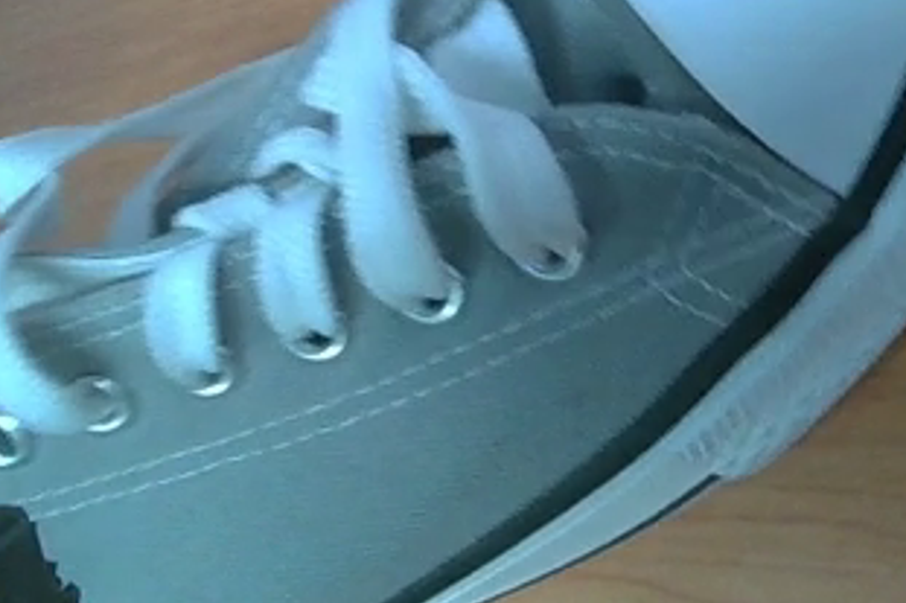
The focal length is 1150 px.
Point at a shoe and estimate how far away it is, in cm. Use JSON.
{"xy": [493, 272], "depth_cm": 13.0}
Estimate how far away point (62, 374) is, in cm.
14.0
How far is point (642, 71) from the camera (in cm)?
13.5
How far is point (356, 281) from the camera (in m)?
0.132
